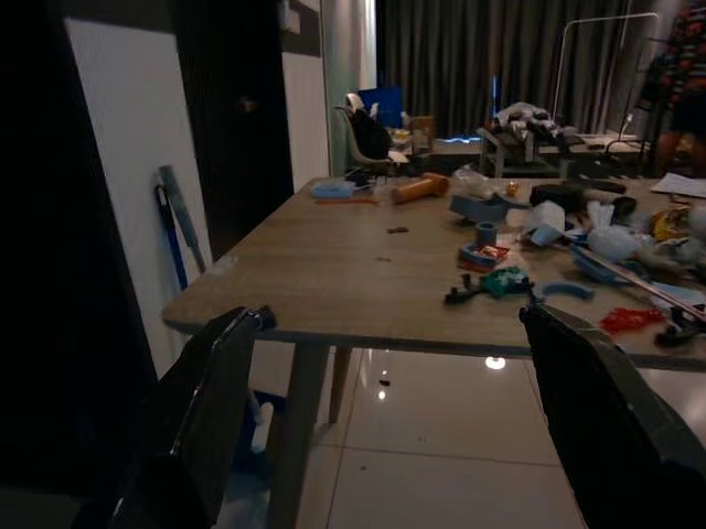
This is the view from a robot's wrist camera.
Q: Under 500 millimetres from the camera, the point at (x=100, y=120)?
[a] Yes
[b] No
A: [b]
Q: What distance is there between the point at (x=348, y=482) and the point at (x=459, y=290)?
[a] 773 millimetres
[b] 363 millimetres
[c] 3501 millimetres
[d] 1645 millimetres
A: [a]
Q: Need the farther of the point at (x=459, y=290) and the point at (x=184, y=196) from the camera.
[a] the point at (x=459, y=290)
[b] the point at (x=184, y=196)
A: [b]
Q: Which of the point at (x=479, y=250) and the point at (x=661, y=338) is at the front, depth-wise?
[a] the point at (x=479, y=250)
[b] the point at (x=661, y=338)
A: [b]
